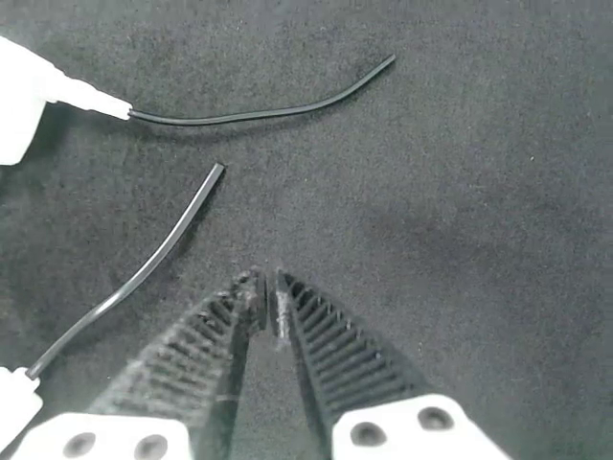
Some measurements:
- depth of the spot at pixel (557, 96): 21cm
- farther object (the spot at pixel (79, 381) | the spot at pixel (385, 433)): The spot at pixel (79, 381)
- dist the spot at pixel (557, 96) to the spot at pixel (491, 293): 10cm
